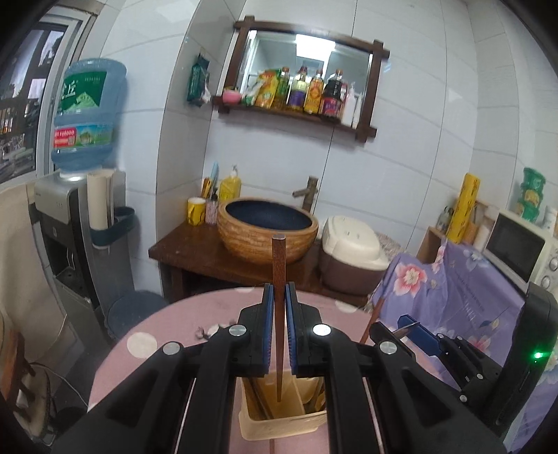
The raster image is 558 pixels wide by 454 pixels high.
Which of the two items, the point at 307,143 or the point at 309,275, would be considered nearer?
the point at 309,275

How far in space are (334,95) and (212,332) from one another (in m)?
0.940

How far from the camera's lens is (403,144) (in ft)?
2.896

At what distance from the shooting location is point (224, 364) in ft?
0.192

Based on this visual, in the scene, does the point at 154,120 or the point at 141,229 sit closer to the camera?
the point at 154,120

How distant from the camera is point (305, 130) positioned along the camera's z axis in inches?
35.85

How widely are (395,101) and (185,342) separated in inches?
49.40

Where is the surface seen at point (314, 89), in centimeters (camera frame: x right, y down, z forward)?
(14.8, -61.9, 75.8)

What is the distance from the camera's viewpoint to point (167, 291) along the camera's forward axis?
843 mm

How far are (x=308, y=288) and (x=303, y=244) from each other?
14.7 centimetres

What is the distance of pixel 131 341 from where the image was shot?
1.100ft

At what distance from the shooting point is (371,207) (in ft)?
3.370

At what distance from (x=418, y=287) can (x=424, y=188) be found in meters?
0.624

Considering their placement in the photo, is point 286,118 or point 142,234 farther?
point 286,118

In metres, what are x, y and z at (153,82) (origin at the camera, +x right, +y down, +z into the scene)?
(-0.430, -0.521, 0.499)

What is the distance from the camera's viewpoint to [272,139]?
94.0cm

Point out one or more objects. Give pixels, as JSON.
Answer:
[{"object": "cream perforated plastic utensil caddy", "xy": [279, 422]}, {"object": "dark brown wooden chopstick", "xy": [279, 265]}]

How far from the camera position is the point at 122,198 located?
25.78 inches
